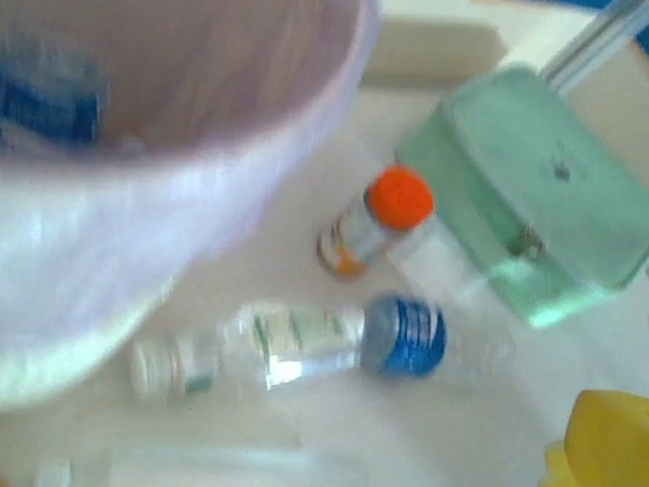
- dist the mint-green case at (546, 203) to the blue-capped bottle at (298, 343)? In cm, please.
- Estimated: 31.7 cm.
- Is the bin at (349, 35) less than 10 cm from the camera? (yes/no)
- no
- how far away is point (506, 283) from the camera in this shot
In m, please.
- The camera is 0.601 m from point (506, 283).
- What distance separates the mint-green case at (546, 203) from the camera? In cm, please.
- 58.7 cm from the camera.
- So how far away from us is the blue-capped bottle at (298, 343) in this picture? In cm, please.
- Maybe 40.7 cm.
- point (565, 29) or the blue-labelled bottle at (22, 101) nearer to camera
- Going with the blue-labelled bottle at (22, 101).
